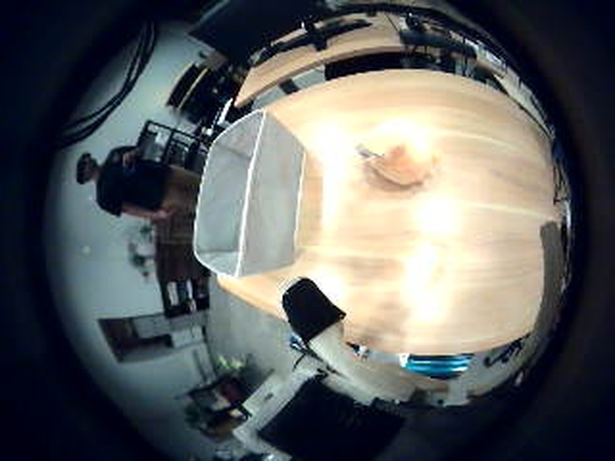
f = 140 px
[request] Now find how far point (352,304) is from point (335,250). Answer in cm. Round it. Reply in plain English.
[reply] The distance is about 12 cm.
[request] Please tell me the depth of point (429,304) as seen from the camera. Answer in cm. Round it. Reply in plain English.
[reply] I'd estimate 20 cm.
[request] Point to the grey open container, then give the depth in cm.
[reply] (250,198), 23 cm
